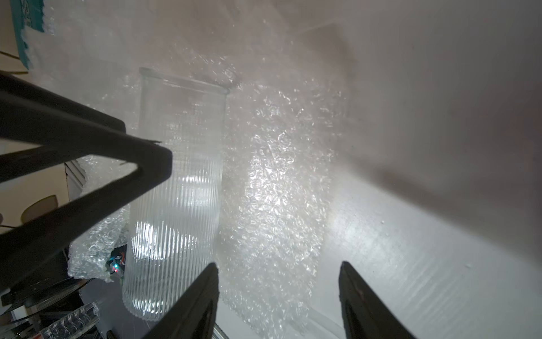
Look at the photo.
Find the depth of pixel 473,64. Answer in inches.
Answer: 3.8 in
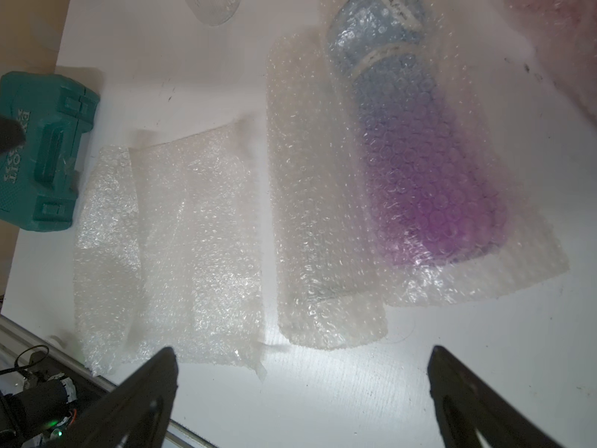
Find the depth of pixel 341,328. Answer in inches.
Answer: 8.1 in
